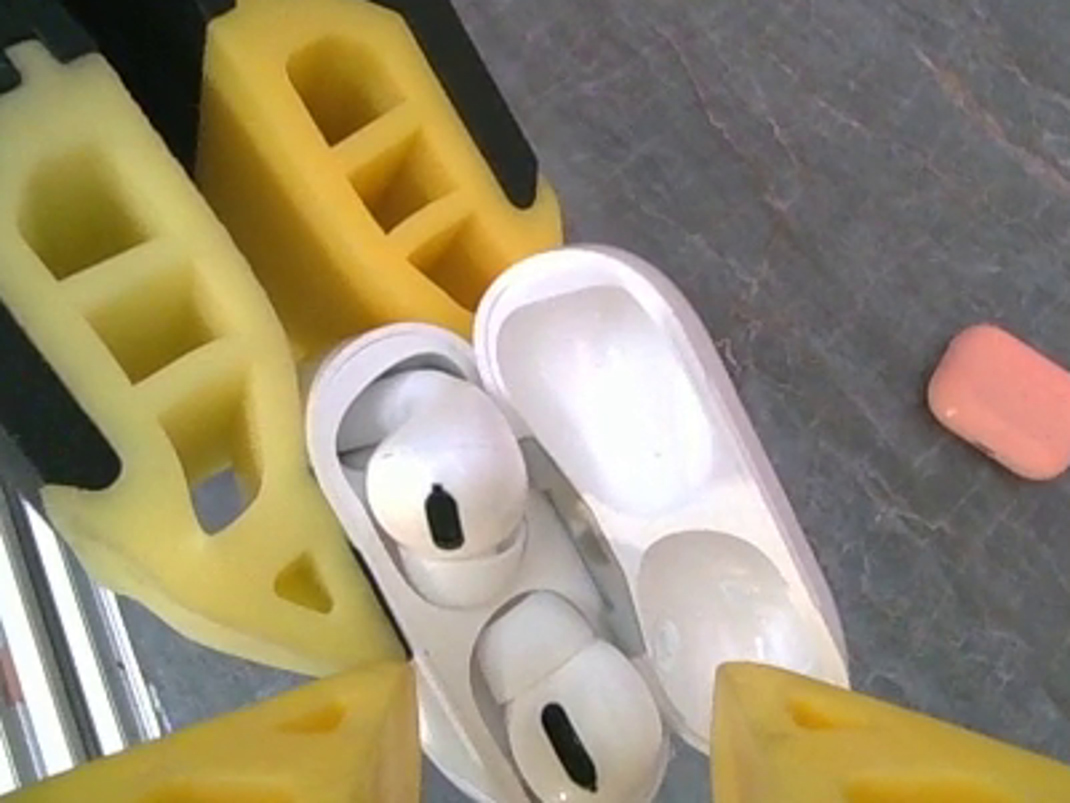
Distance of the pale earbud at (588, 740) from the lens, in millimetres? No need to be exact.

109

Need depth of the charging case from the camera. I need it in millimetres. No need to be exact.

104

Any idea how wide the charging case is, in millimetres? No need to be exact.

39

